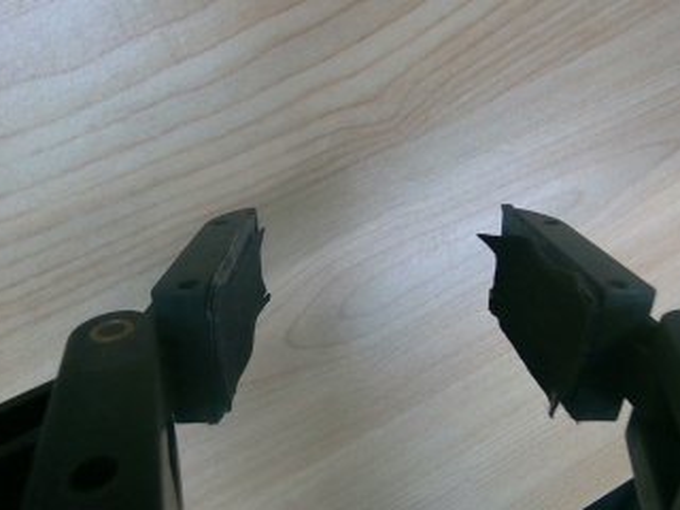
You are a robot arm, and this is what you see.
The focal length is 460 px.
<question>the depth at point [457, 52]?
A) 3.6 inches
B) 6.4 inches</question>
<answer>B</answer>
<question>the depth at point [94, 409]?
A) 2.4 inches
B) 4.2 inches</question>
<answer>A</answer>
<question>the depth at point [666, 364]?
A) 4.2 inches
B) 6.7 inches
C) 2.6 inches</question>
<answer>C</answer>
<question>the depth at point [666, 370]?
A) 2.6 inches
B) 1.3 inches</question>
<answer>A</answer>
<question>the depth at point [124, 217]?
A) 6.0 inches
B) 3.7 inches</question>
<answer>A</answer>
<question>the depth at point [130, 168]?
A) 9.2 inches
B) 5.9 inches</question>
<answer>B</answer>
